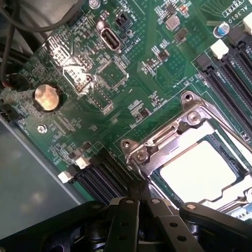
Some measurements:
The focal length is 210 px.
(1) If you stretched a string from the cpu cover at pixel (175, 128) straight to the thin locking lever at pixel (236, 134), how long would it be? (in millimetres) Reply in plain English.
Solution: 41 mm or so.
(2) Can you tell how far the thin locking lever at pixel (236, 134) is from the camera? (in millimetres) Reply in plain English.
Solution: Around 141 mm.
(3) need distance the point at (110, 68) to the point at (136, 64)
(in millimetres) Reply in plain English.
Solution: It's about 18 mm.
(4) Which of the point at (104, 228) or the point at (135, 92) is the shorter distance from the camera? Reply in plain English.
Solution: Going with the point at (104, 228).
